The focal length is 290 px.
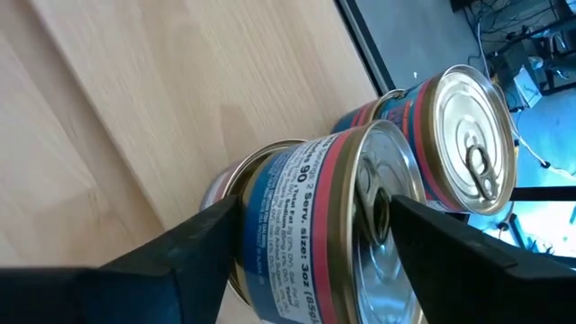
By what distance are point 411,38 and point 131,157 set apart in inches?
77.18

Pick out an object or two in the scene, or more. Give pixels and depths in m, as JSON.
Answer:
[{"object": "tin", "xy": [333, 225], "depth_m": 0.077}]

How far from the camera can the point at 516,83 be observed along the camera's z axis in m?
2.121

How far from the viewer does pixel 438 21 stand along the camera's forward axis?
1945mm

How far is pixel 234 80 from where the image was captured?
0.185 metres

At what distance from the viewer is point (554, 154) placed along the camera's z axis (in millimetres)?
2516

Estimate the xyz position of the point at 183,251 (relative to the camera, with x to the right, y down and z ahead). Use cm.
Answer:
(-2.3, 2.0, 6.4)

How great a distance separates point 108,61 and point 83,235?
104 millimetres

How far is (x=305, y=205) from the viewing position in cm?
8.3

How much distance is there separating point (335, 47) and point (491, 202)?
0.155 metres

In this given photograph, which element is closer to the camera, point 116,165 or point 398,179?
point 398,179

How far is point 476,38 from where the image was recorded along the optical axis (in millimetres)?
2186

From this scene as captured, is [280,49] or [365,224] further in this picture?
[280,49]

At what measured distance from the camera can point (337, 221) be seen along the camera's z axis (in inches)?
3.02

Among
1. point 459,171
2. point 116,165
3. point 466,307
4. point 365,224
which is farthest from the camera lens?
point 116,165

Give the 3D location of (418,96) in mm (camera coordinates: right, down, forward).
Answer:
(72, -36, 161)

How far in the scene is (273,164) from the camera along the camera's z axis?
4.09 inches

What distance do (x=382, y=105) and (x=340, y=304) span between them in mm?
140
